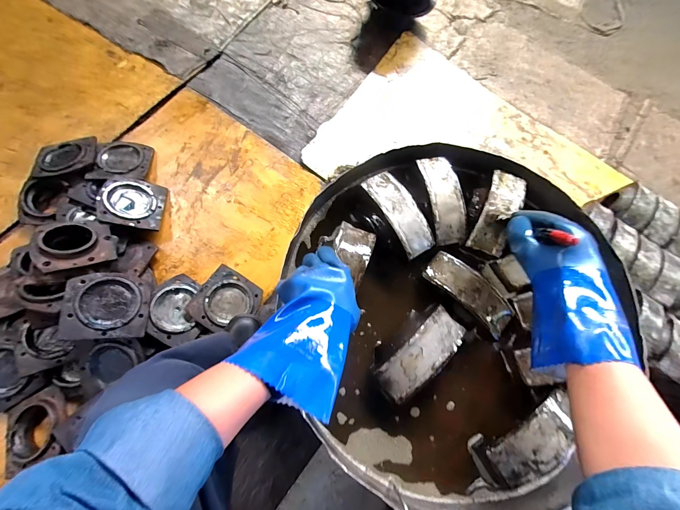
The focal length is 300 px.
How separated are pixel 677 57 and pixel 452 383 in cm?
182.4

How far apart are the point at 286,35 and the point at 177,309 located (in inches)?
43.56

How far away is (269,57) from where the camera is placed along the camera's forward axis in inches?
45.57

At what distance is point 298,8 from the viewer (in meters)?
1.24

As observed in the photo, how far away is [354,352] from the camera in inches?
19.52

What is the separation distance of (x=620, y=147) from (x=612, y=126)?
0.10 meters

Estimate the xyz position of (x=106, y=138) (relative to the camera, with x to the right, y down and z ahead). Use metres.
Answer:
(-0.821, -0.410, 1.068)

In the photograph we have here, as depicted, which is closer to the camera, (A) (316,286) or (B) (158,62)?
(A) (316,286)

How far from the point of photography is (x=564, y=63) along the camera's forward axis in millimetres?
1227

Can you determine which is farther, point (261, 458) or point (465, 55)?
point (465, 55)

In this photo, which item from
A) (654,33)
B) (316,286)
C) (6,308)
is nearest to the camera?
(316,286)

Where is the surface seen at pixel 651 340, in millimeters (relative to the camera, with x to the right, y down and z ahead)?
(735, 202, 716)

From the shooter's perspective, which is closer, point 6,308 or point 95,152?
point 6,308

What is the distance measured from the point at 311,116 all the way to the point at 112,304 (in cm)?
82.8

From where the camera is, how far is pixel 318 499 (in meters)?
0.71

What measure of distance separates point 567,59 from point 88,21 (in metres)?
1.99

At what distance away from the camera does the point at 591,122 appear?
3.770 ft

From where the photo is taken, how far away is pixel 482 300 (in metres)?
0.48

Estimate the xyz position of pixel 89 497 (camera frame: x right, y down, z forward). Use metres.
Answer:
(-0.178, 0.173, 0.216)

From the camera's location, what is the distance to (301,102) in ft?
3.57

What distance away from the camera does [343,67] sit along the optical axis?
3.752ft

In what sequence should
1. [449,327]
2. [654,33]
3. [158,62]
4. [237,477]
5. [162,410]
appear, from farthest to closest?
[654,33], [158,62], [237,477], [449,327], [162,410]

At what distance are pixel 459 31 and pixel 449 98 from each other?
0.37m
